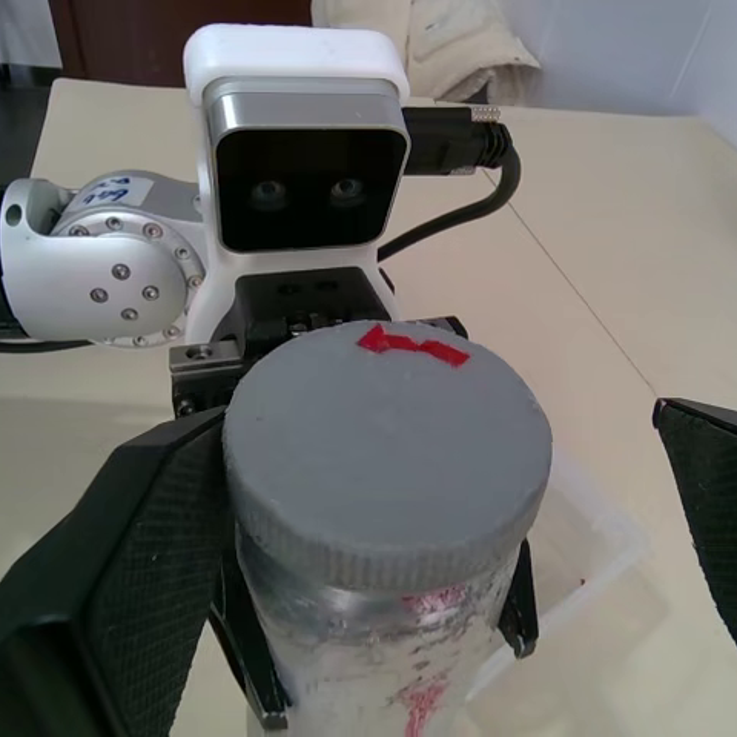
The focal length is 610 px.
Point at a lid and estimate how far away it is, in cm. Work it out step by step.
Position in the image: (384, 453)
Edge pixels: (224, 456), (550, 456)
Size in pixels = 550 - 224 = 326 px
True size ≈ 4.5 cm
Distance = focal length · true size / size in pixels = 610 · 4.5 / 326 = 8.4 cm
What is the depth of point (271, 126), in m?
0.12
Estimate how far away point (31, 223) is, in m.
0.20
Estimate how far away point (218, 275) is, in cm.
16.3
